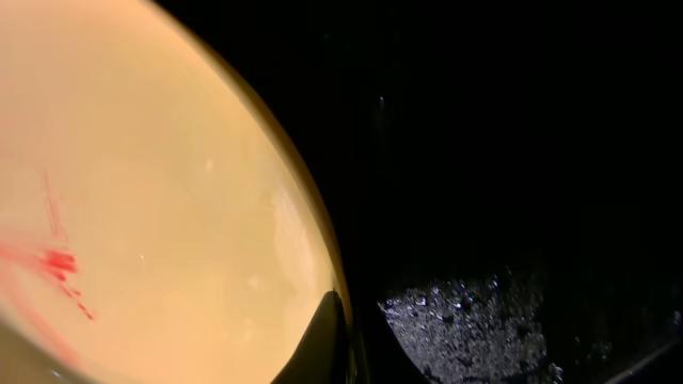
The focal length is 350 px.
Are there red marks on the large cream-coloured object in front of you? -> Yes, there are red marks on it.
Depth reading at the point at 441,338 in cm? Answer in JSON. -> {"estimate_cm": 9.7}
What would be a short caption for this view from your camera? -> Cream round object against a dark background
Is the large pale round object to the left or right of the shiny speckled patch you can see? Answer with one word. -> Left
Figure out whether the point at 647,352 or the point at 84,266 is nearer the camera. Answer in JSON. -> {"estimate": "point at 647,352"}
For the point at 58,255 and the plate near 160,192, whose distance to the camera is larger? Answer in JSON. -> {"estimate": "point at 58,255"}
